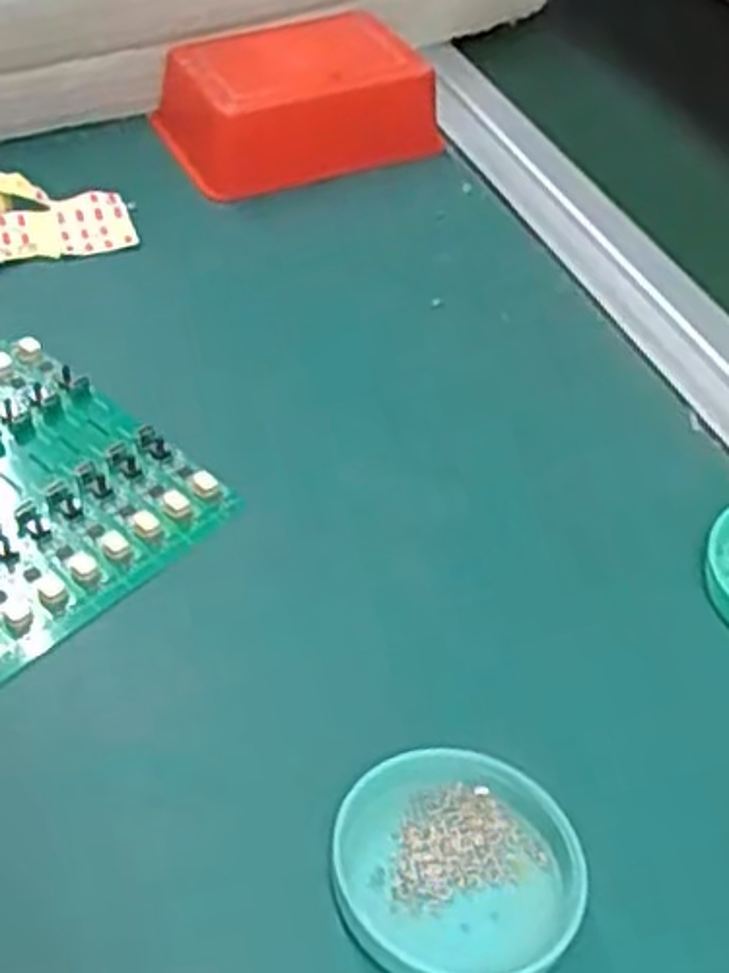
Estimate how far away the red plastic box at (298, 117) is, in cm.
58.3
